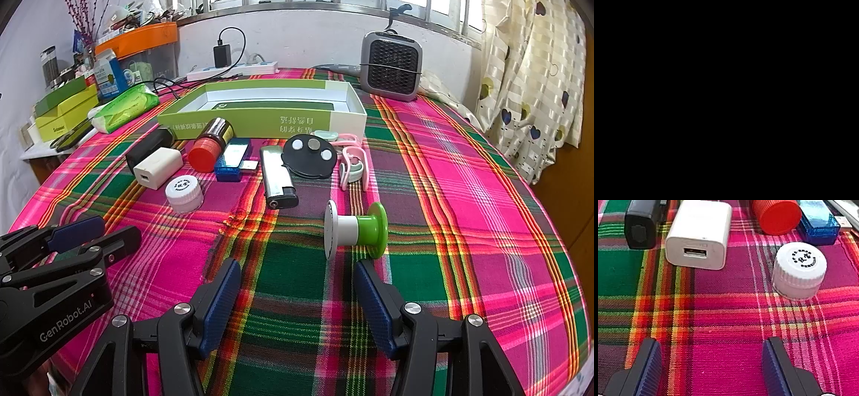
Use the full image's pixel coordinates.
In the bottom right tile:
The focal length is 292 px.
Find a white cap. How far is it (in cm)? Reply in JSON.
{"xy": [798, 263], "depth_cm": 13.9}
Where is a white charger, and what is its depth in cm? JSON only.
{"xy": [698, 232], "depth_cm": 15.2}
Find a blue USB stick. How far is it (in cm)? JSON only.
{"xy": [815, 219], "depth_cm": 17.1}
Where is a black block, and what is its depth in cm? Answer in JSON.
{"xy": [646, 204], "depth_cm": 16.3}
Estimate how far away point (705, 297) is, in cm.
14.8
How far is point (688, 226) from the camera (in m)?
0.16
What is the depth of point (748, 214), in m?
0.20
